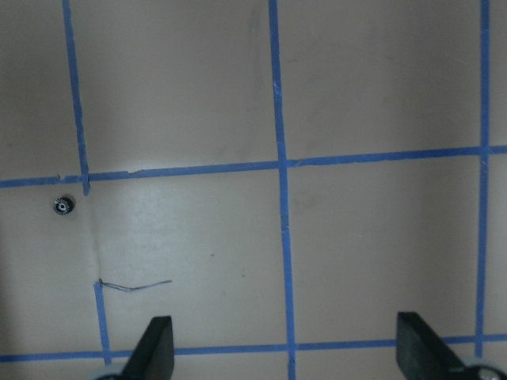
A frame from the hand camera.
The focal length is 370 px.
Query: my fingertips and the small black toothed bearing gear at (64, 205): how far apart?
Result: 396 millimeters
